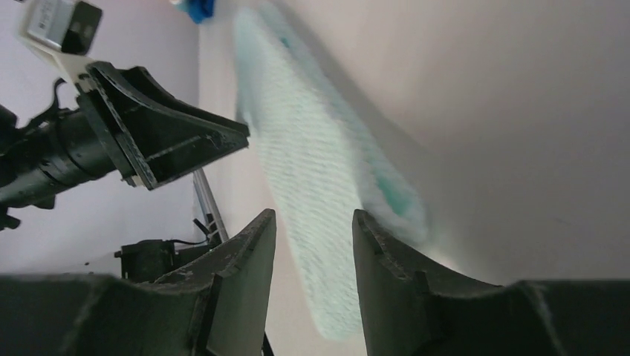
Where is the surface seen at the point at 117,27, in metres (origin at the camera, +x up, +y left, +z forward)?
(0.274, 0.362, 0.573)

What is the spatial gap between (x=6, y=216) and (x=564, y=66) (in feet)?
1.262

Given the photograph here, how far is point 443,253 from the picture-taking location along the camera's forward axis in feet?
0.421

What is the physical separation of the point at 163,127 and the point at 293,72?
11.5 centimetres

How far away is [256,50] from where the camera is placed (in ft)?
0.936

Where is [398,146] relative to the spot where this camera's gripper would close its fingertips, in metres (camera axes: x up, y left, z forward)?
(0.032, -0.039, -0.001)

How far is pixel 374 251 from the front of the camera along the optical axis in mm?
95

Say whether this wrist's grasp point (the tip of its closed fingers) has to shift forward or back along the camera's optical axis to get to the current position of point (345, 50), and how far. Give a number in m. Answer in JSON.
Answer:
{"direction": "forward", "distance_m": 0.031}

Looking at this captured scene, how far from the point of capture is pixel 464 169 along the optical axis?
0.388 feet

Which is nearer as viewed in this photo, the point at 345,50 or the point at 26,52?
the point at 345,50

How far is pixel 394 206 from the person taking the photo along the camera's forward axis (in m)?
0.145

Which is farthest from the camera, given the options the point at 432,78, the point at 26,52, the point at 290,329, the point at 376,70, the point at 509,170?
the point at 26,52

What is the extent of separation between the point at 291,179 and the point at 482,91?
0.509 feet

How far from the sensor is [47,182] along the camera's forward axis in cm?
25.9

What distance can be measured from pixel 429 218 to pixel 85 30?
11.59 inches

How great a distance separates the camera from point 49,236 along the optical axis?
0.706 meters

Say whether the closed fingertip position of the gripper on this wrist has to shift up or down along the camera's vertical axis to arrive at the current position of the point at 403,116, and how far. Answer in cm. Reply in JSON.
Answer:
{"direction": "up", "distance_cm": 4.5}

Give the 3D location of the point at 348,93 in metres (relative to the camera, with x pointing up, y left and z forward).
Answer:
(0.048, -0.017, 0.182)

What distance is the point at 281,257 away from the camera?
303 mm

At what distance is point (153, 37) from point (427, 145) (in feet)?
2.122

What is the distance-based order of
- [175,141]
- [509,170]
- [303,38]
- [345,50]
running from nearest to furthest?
[509,170] < [345,50] < [303,38] < [175,141]

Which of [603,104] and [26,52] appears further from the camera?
[26,52]

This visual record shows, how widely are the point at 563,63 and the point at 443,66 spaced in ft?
0.138

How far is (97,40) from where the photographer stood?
57.0 cm

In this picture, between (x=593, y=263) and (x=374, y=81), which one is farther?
(x=374, y=81)

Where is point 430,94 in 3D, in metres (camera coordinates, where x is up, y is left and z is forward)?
(0.034, -0.046, 0.130)

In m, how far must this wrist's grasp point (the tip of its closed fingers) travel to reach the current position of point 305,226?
0.079
